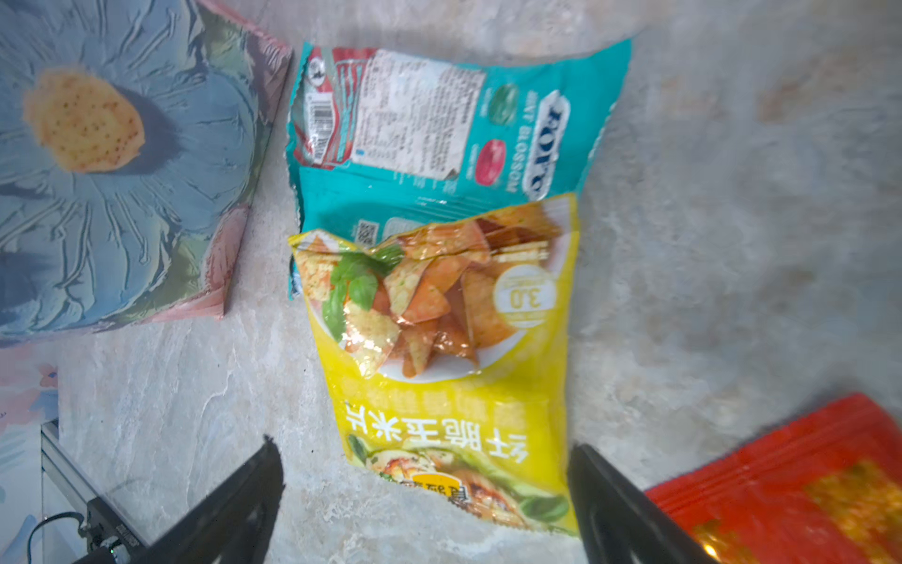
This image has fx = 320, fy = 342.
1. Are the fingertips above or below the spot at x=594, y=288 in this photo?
In the photo, the fingertips are below the spot at x=594, y=288.
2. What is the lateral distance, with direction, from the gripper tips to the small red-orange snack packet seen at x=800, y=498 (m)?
I'd say 0.13 m right.
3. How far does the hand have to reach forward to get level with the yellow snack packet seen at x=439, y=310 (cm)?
Something like 4 cm.
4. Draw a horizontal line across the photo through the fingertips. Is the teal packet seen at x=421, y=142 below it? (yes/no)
No.
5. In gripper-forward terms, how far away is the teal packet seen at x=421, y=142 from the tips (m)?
0.09 m more.
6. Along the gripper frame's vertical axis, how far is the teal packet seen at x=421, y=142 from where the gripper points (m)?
Move the gripper 0.08 m up.
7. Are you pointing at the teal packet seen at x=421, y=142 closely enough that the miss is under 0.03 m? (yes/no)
no
